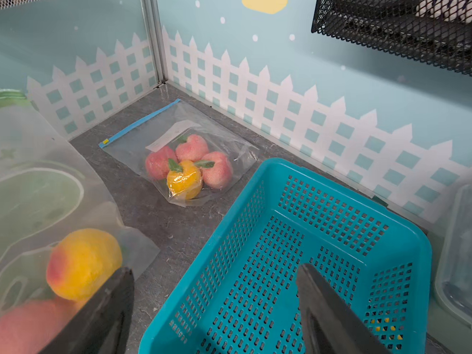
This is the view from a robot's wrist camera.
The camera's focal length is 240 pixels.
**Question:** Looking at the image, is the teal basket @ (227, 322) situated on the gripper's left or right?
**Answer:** Right

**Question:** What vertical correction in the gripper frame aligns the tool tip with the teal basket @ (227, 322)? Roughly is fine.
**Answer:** 30 cm down

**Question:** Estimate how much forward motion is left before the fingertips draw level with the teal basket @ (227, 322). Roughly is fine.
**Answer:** 16 cm

